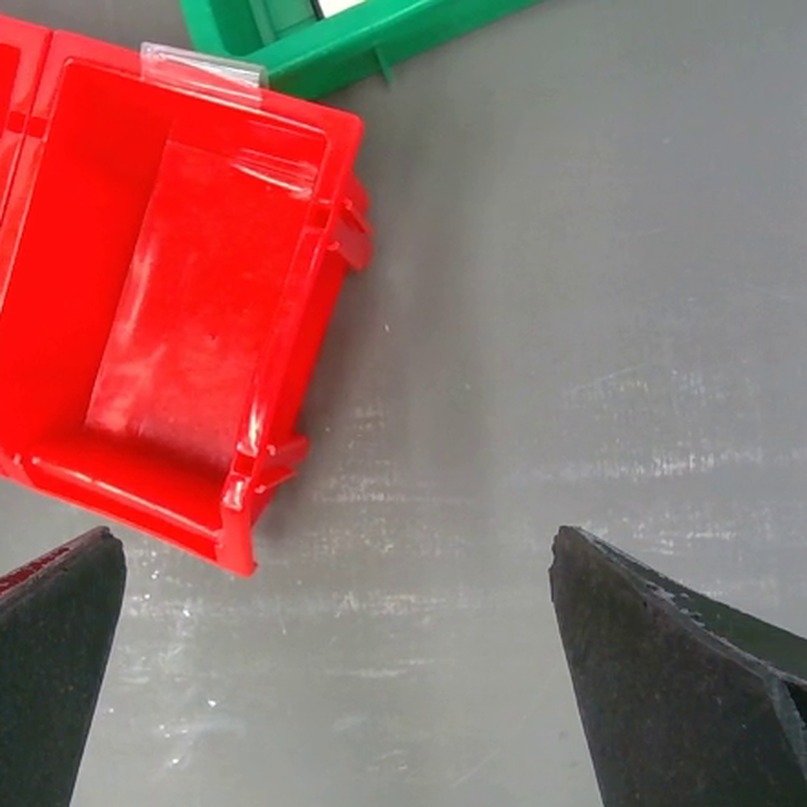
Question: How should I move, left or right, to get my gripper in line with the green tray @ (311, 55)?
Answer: Left.

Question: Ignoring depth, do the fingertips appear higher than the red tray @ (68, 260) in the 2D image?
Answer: No.

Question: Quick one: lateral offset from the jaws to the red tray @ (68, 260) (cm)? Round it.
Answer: Left by 11 cm.

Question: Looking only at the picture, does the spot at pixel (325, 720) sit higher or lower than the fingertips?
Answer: Lower.

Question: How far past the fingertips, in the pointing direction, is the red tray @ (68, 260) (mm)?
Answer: 165 mm.

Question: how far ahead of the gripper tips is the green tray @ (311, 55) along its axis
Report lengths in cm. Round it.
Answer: 19 cm.

